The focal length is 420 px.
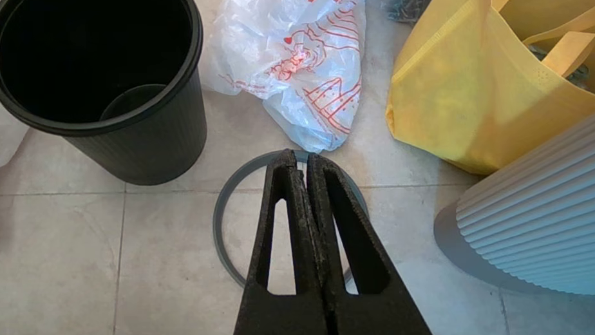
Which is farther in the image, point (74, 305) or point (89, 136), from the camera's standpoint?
point (74, 305)

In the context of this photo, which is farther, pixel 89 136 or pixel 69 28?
pixel 69 28

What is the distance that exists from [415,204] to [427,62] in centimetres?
23.3

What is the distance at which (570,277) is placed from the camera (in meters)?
0.509

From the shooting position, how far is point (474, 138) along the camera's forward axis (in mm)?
611

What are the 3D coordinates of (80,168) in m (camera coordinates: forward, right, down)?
(0.699, -0.382, 0.002)

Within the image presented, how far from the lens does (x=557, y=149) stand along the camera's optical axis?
1.387 ft

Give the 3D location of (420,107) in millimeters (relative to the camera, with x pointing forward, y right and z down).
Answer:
(675, 192, -94)

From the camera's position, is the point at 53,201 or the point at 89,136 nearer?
the point at 89,136

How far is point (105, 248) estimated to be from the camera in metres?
0.653

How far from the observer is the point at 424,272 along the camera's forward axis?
680 mm

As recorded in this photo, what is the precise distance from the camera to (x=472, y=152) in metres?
0.624

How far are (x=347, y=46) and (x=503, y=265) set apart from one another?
16.09 inches

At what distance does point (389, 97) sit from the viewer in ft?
2.506

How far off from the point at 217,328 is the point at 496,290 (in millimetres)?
454

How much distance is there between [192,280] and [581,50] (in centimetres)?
59.1

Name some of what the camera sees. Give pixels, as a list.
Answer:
- hoop (217, 232)

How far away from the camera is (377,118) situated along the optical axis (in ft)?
2.500
